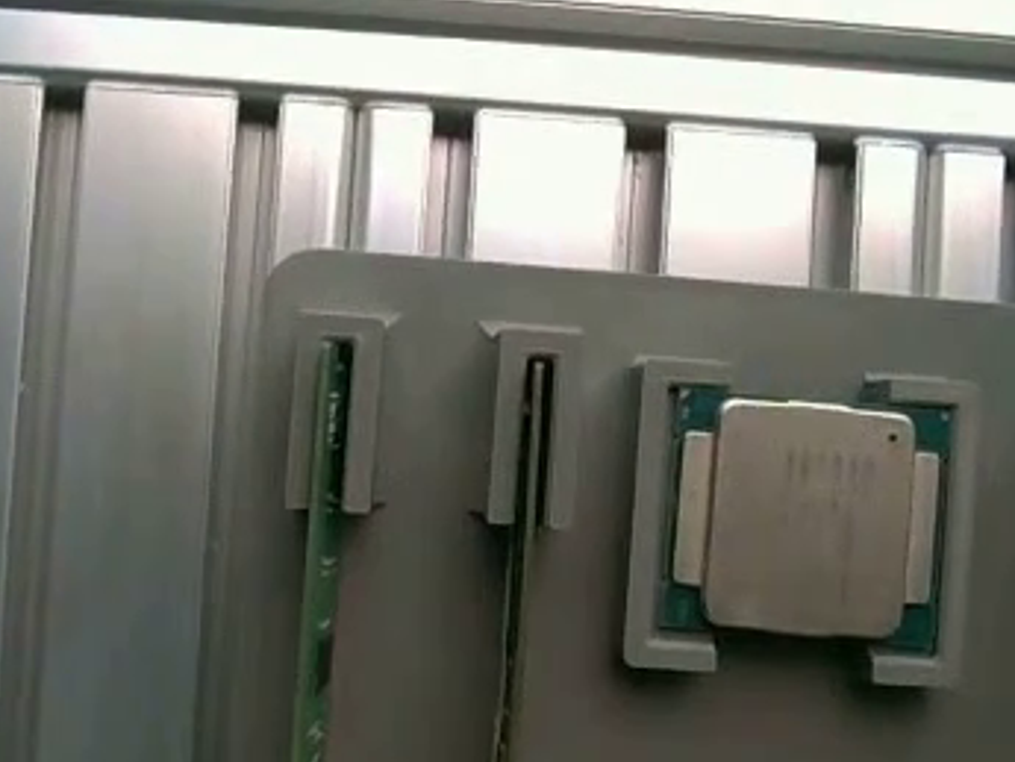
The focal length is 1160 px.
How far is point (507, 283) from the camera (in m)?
0.231
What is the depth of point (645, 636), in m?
0.216
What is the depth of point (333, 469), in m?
0.209
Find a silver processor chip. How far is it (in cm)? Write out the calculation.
Position in the image: (813, 483)
Edges: (802, 634), (818, 405)
Size in the image = sqrt((818 - 802)^2 + (634 - 405)^2) = 230 px
Actual size: about 4.3 cm
Distance = focal length * actual size / size in the image = 1160 * 4.3 / 230 = 21.7 cm
